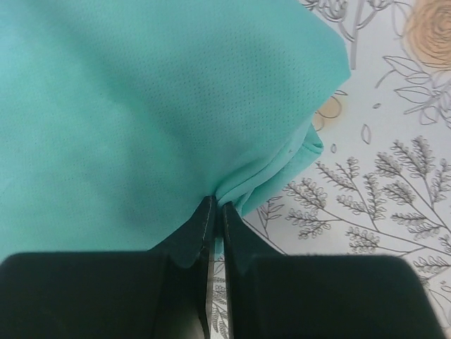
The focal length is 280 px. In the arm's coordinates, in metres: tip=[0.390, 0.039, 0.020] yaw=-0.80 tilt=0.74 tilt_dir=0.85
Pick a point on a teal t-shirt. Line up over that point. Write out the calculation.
Teal t-shirt: pixel (140, 106)
Spot straight below the gripper: (217, 205)
Error right in the picture ≈ -0.042 m
Error up in the picture ≈ 0.053 m
Picture right, in the arm's axes = (cos(yaw), sin(yaw)) = (cos(-0.80), sin(-0.80)) = (0.697, -0.717)
Picture up, in the arm's axes = (-sin(yaw), cos(yaw)) = (0.717, 0.697)
Move = error right × picture right + error up × picture up = -0.042 × (0.697, -0.717) + 0.053 × (0.717, 0.697) = (0.009, 0.067) m
Target = tip + move = (0.390, 0.039) + (0.009, 0.067) = (0.399, 0.106) m
Length of the move = √(0.009² + 0.067²) = 0.068 m
Lined up before moving (within 0.02 m)? 0.068 ≥ 0.02, so no
